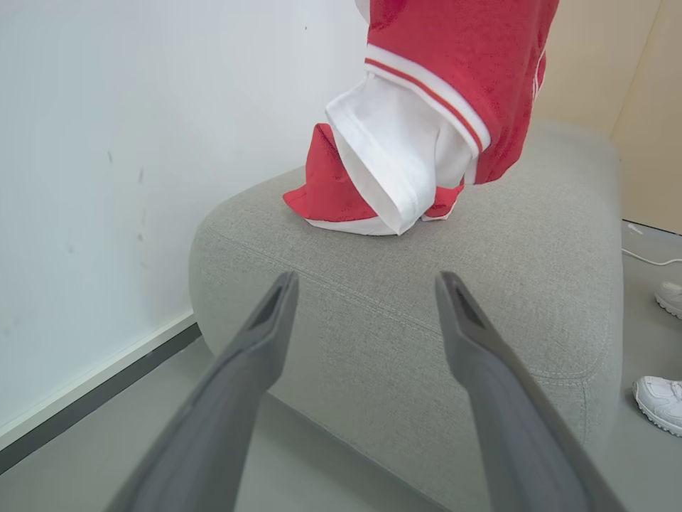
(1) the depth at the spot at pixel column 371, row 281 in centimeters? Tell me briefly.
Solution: Estimated at 36.8 cm.
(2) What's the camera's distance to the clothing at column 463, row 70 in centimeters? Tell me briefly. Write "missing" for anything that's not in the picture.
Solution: Approximately 22.5 cm.
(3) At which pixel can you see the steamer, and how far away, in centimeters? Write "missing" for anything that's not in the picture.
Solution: missing
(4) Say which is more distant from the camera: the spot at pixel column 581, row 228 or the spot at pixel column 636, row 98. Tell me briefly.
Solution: the spot at pixel column 636, row 98
